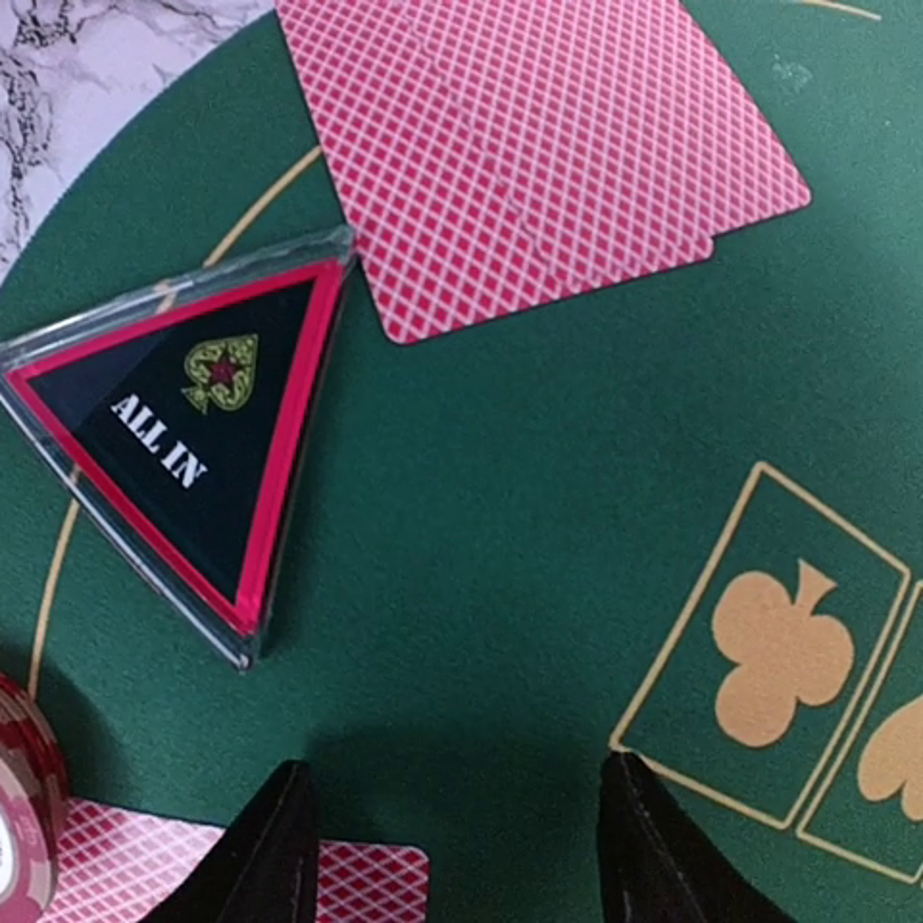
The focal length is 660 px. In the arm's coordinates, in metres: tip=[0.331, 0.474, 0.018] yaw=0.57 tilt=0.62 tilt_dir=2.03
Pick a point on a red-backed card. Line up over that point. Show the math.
Red-backed card: at (125, 860)
Where the gripper would land: (458, 786)
Error right in the image ≈ -0.057 m
Error up in the image ≈ -0.017 m
Image right, in the arm's axes = (cos(yaw), sin(yaw)) = (cos(0.57), sin(0.57)) = (0.842, 0.540)
Image up, in the arm's axes = (-sin(yaw), cos(yaw)) = (-0.540, 0.842)
Move = error right × image right + error up × image up = -0.057 × (0.842, 0.540) + (-0.017) × (-0.540, 0.842) = (-0.039, -0.045) m
Goal = tip + move = (0.331, 0.474) + (-0.039, -0.045) = (0.292, 0.429) m
Length of the move = √((-0.039)² + (-0.045)²) = 0.060 m
Lined up to begin with (within 0.02 m)? 0.060 ≥ 0.02, so no
